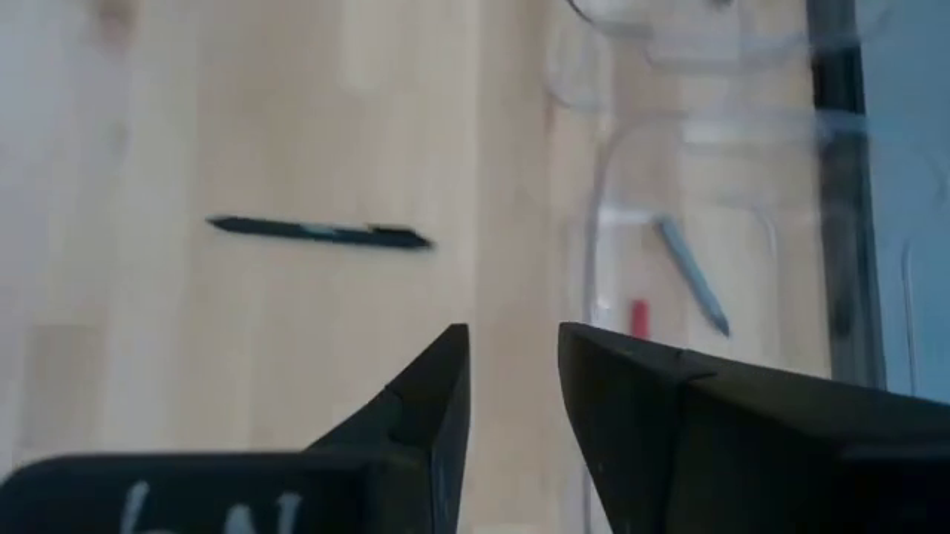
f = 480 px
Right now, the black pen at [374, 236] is 22.5 cm from the gripper tips.
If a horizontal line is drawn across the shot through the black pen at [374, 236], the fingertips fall below it.
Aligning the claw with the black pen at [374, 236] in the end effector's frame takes 7.6 cm to the left and 3.9 cm down.
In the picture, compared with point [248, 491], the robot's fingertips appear higher.
